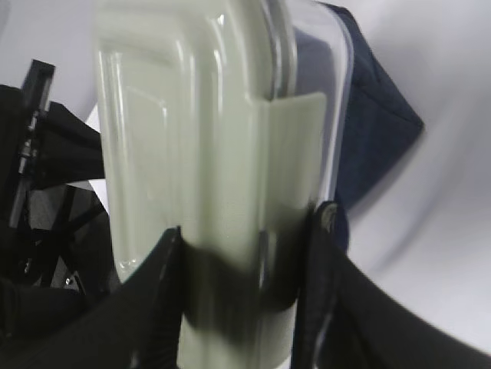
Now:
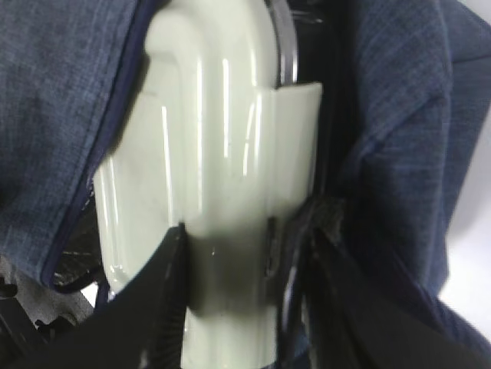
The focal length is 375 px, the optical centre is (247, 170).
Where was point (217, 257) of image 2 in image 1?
moved
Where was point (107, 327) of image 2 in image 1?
on the gripper
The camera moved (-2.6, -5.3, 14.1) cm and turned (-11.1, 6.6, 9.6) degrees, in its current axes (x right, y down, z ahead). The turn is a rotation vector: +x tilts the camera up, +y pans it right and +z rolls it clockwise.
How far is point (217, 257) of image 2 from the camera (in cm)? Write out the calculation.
In image 1: it moved, so can't triangulate
Estimated depth ≈ 10.7 cm
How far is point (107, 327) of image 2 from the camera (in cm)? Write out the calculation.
In image 1: it moves with the camera, so can't triangulate
Estimated depth ≈ 7.1 cm
